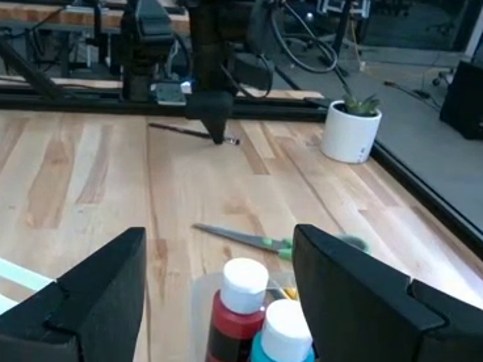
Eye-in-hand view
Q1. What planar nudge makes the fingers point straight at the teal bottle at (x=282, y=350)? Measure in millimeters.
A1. right 39 and down 109

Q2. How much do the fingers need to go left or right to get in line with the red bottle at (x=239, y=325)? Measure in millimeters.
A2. right 18

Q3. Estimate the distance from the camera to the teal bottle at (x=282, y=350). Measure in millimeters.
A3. 224

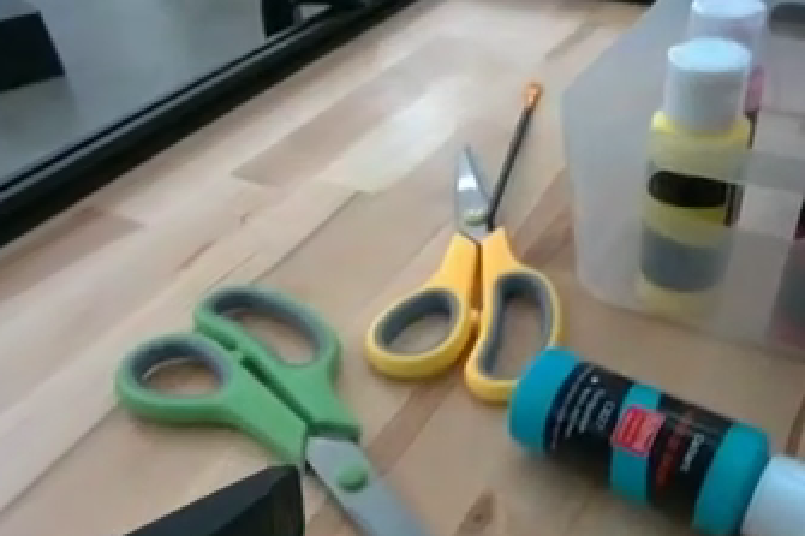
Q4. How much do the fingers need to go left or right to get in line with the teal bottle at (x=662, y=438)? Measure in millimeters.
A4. right 36

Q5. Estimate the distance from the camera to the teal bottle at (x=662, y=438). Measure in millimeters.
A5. 229

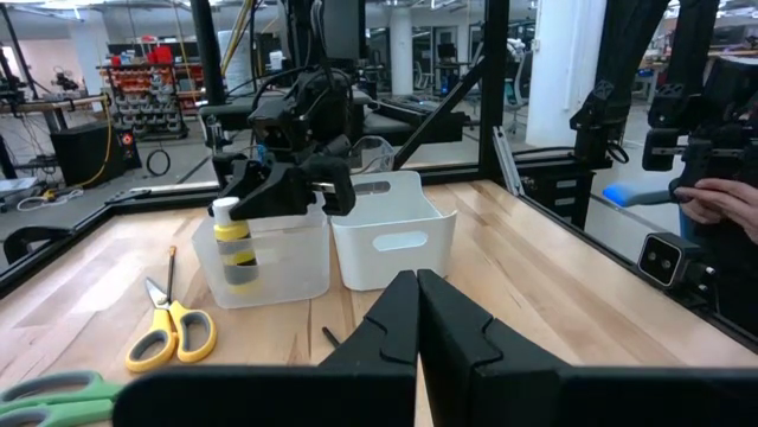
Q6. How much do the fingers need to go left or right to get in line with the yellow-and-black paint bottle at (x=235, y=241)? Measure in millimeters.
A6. left 158

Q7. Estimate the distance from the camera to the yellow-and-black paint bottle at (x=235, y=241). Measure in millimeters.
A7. 381

